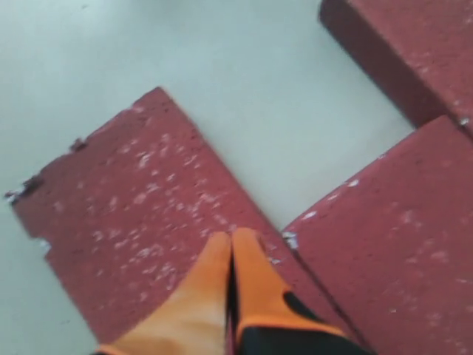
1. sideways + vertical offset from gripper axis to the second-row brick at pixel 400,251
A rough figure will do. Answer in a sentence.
Move the gripper 9cm right and 4cm down.
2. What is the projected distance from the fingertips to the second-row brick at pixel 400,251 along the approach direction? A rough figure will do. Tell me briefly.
Close to 6cm.
